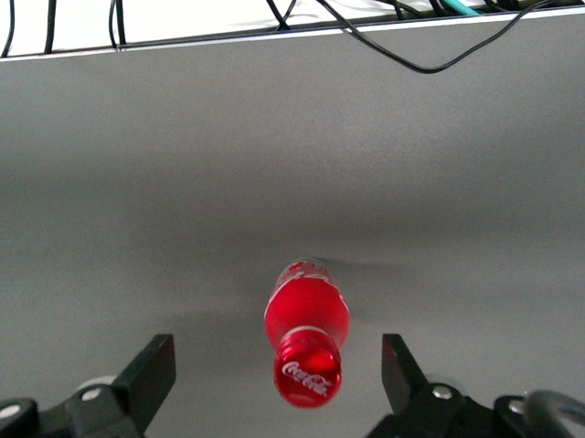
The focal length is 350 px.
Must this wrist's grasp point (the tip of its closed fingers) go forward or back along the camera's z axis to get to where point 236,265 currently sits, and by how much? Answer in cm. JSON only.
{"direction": "forward", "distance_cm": 16.3}

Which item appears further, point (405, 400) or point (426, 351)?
point (426, 351)

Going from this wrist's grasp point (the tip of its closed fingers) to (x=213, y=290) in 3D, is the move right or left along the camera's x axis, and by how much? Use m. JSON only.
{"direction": "left", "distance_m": 0.066}

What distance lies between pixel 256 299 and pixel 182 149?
15.2cm

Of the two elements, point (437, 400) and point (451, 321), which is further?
point (451, 321)

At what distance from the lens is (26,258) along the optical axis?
0.320 meters

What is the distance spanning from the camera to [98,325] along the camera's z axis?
32.0 centimetres

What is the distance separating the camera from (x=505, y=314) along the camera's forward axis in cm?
31.6

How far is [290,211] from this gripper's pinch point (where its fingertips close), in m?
0.174

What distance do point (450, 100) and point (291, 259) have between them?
8.02 inches

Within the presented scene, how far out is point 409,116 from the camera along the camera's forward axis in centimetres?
31.7

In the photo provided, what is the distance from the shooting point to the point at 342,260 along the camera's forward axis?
0.318m

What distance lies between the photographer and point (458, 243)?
317mm

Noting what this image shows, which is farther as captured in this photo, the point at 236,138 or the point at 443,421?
the point at 236,138

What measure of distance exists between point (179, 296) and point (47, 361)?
13.7 cm

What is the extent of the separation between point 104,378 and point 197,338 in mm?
93

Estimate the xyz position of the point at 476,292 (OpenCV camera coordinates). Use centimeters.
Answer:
(16.3, 6.6, 31.7)

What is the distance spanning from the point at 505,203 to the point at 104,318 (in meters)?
0.380

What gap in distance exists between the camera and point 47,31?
1.052 ft

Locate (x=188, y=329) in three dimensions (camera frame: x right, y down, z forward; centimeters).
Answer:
(-9.8, 10.1, 31.9)

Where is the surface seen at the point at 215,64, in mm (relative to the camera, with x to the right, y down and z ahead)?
(-74, -141, 318)

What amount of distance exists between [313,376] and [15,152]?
0.345 m

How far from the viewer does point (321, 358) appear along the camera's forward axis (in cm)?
13.5

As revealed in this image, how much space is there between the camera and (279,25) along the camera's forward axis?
32.3cm

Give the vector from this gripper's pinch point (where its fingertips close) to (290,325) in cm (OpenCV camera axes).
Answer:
(0.7, -0.1, 1.8)
